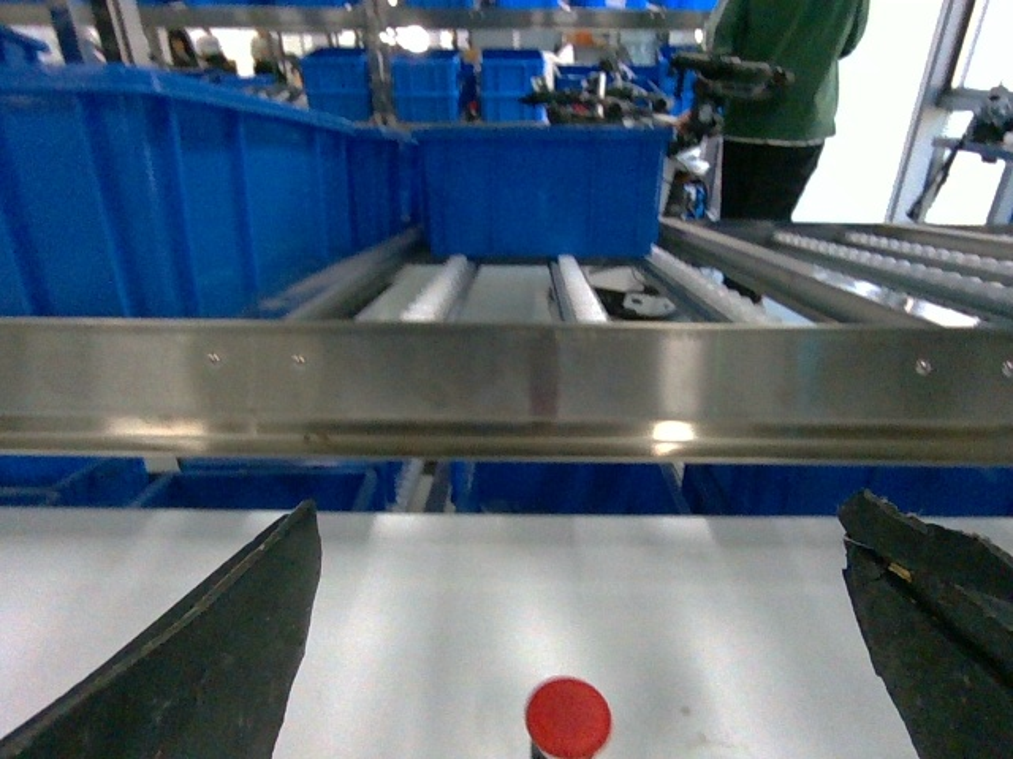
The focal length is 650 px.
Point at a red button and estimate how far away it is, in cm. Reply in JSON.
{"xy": [569, 717], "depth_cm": 28.8}
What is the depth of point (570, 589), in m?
0.448
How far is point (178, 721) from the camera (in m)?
0.069
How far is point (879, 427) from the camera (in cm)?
43.2
